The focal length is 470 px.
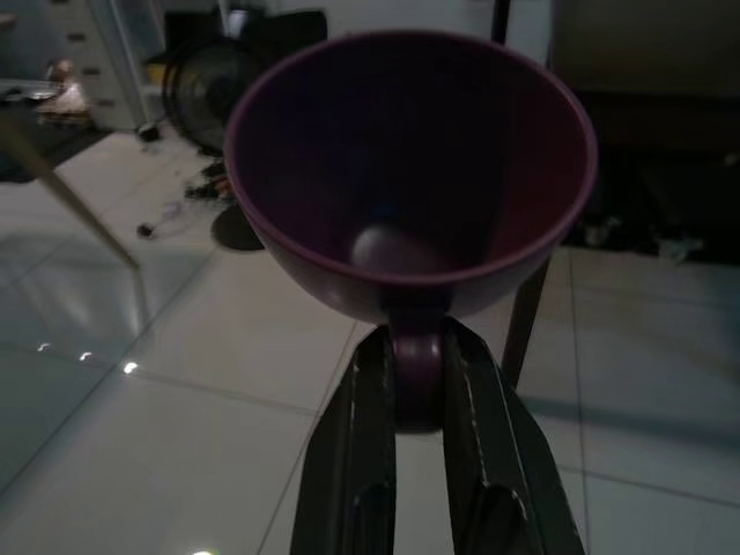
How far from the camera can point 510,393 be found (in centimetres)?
7.9

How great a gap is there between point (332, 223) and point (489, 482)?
0.10 metres

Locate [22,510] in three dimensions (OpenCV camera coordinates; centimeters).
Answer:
(-65.6, 43.4, 88.0)

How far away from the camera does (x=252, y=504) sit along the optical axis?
0.85m

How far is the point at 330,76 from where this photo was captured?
12.4 centimetres

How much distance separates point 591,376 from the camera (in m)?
0.98

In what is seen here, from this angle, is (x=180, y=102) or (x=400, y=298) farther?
(x=180, y=102)

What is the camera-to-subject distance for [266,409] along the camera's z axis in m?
1.00

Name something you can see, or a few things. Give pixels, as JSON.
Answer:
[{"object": "wall", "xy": [399, 14]}]

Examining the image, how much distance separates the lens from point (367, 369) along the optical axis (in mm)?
85

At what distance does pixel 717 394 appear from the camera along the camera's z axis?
0.93m

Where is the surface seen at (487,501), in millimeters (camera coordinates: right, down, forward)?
(16, 32, 66)

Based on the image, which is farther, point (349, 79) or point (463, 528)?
point (349, 79)

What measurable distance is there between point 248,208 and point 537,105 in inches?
2.76

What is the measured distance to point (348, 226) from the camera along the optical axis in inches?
6.24

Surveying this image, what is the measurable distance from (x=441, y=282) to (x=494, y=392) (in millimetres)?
24

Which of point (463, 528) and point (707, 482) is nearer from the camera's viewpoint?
point (463, 528)

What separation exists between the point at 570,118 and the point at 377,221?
75 mm
